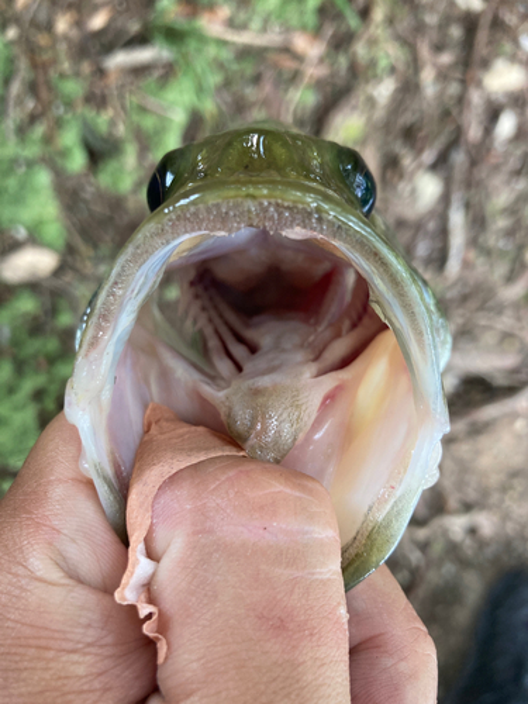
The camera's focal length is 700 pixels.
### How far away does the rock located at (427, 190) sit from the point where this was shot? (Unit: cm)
It's 54.7 centimetres away.

